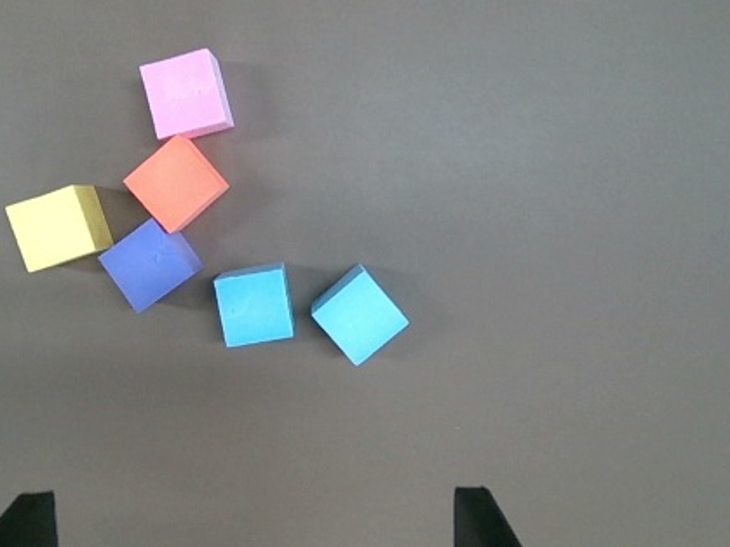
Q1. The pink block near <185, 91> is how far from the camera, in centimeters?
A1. About 56.2 cm

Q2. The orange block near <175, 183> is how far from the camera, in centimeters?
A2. About 57.1 cm

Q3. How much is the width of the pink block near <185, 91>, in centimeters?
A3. About 6.4 cm

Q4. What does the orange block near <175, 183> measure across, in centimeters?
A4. About 6.4 cm

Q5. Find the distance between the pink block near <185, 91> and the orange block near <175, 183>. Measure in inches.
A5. About 3.0 in

